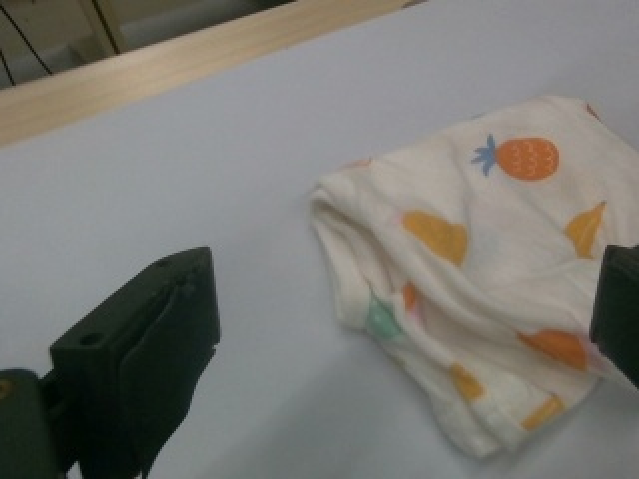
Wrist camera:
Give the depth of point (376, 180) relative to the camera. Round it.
That's 18 cm.

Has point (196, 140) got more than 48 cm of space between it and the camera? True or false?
False

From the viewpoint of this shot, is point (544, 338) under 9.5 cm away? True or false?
False

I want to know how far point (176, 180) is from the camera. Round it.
Maybe 21 cm.

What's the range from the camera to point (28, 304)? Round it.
Close to 17 cm.

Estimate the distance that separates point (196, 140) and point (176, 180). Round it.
approx 3 cm

